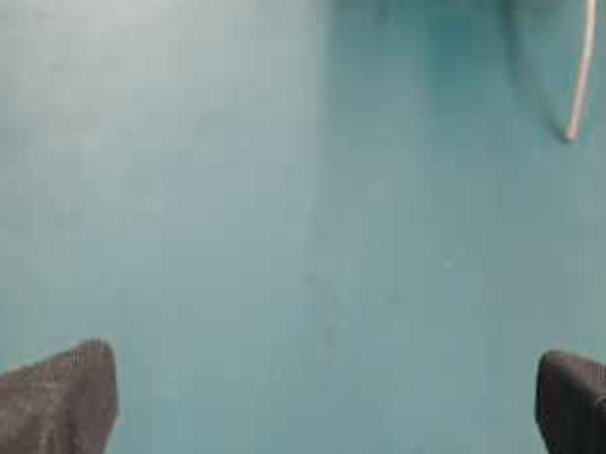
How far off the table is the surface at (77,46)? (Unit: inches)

0.0 inches

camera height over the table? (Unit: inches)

9.3 inches

